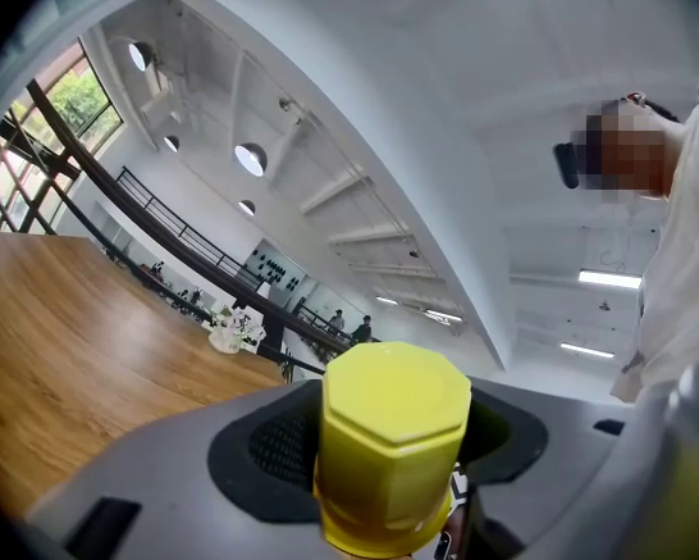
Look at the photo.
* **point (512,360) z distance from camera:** 3.70 metres
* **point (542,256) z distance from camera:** 2.25 metres
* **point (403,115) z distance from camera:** 1.28 metres
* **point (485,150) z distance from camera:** 1.79 metres
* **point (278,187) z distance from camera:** 5.86 metres
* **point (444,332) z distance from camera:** 5.46 metres
